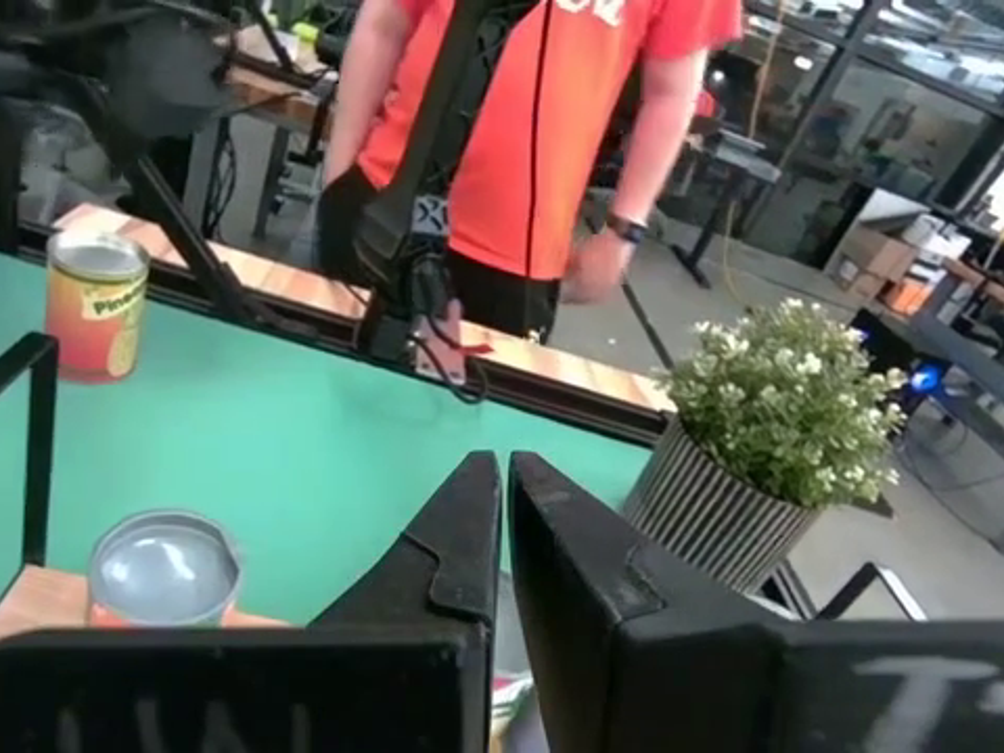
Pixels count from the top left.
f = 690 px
### Which side border of the image, right or left, has more space between it and the plant? Format: JSON
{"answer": "left"}

### To centre the plant in a zoomed-in view, which direction should the image itself be dragged, right or left? Format: JSON
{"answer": "left"}

